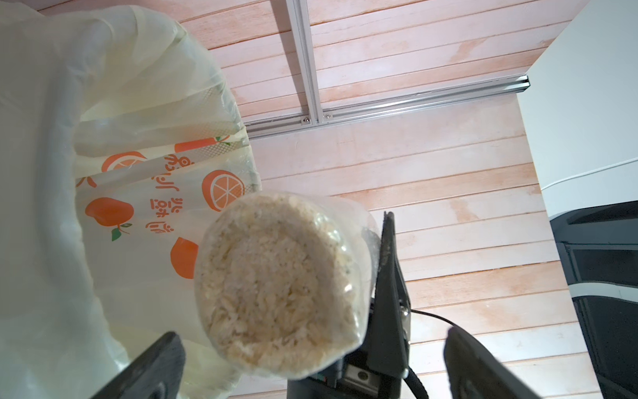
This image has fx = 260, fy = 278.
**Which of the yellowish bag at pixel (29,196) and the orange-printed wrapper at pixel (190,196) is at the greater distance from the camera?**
The orange-printed wrapper

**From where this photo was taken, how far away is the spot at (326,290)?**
~0.083 metres

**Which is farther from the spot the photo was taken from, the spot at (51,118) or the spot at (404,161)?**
The spot at (404,161)

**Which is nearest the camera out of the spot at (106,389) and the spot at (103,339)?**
The spot at (106,389)

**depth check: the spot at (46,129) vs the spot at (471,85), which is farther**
The spot at (471,85)

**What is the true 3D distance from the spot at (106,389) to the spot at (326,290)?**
~0.058 metres

